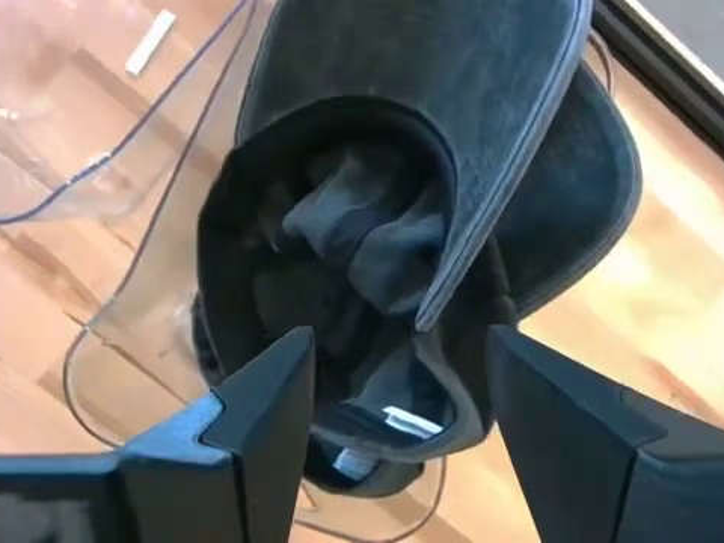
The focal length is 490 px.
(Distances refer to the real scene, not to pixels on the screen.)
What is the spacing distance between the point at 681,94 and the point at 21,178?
43.4 cm

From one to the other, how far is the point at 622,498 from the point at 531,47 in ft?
0.524

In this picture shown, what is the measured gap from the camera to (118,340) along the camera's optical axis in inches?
12.10

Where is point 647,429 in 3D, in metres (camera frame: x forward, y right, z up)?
(0.062, 0.036, -0.020)

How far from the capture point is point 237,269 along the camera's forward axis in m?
0.303

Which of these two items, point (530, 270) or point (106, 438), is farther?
point (106, 438)

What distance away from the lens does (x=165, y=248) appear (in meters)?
0.311

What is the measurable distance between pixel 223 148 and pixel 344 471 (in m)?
0.209

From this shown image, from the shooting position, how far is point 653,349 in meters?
0.338

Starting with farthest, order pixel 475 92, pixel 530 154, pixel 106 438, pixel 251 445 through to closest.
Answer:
1. pixel 106 438
2. pixel 475 92
3. pixel 530 154
4. pixel 251 445

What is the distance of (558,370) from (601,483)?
20mm

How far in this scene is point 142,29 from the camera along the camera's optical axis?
1.025ft

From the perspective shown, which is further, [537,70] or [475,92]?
[475,92]

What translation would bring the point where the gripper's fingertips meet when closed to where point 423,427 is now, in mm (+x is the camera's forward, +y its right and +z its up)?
(103, 15, -49)

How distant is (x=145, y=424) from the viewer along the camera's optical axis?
30.8 centimetres

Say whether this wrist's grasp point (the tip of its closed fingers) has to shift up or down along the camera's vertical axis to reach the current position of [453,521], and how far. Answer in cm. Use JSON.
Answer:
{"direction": "down", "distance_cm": 14.7}

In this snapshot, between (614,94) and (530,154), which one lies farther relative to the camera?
(614,94)

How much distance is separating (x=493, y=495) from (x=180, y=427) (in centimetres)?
31.4

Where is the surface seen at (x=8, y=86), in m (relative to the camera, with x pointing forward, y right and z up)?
(0.304, -0.220, 0.115)

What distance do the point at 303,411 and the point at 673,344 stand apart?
0.338 m

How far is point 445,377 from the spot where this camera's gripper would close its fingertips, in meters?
0.082

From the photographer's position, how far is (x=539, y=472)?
82 millimetres

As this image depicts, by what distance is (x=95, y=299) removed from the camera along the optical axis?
306mm

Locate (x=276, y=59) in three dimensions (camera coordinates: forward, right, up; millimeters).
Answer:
(254, -44, 110)

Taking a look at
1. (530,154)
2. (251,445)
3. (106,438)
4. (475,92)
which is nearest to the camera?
(251,445)

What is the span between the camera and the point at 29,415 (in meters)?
0.301

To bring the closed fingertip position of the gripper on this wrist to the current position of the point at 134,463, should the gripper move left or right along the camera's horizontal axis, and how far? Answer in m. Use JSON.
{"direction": "left", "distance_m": 0.029}
